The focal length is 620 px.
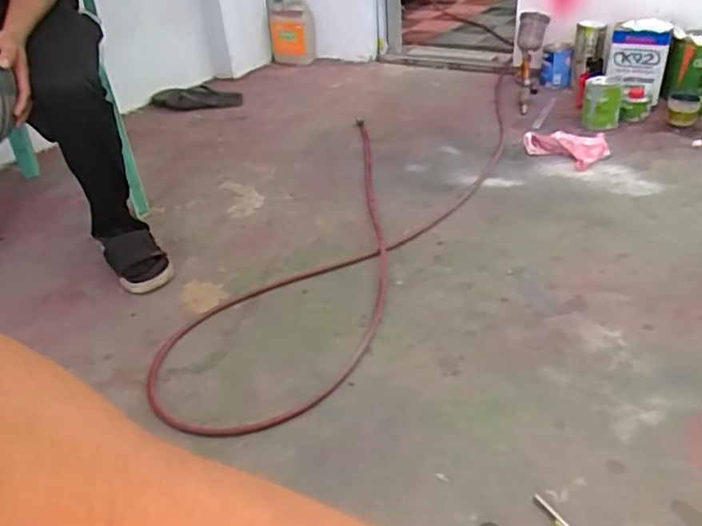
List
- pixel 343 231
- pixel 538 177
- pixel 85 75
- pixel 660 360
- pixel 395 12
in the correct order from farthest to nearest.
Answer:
pixel 395 12
pixel 538 177
pixel 343 231
pixel 85 75
pixel 660 360

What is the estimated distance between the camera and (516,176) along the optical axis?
1.653 metres

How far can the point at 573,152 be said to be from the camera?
1.715m

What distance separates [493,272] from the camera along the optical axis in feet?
4.224

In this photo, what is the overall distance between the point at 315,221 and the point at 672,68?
1349mm

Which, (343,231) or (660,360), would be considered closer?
(660,360)

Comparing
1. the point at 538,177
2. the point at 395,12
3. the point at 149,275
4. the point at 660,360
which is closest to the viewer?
the point at 660,360

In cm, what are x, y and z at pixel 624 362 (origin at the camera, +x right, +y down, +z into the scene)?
(46.4, 16.9, 105.7)

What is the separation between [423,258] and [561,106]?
1021 millimetres

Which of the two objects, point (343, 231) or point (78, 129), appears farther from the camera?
point (343, 231)

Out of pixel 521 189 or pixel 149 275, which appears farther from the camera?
pixel 521 189

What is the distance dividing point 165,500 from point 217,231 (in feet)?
4.538

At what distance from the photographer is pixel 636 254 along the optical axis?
1335 mm

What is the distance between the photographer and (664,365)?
3.422 feet

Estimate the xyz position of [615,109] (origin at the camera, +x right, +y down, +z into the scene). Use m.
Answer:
(0.785, -0.455, 1.846)

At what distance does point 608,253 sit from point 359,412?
691mm

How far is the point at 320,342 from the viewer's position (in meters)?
1.157

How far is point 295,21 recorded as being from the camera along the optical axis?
2.502m

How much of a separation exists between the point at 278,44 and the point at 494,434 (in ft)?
7.013

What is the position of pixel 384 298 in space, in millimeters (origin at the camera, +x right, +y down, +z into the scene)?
(69, 72, 1258)

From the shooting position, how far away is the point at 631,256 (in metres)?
1.339

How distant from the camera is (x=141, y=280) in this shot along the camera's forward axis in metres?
1.321

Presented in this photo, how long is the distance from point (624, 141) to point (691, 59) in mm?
478
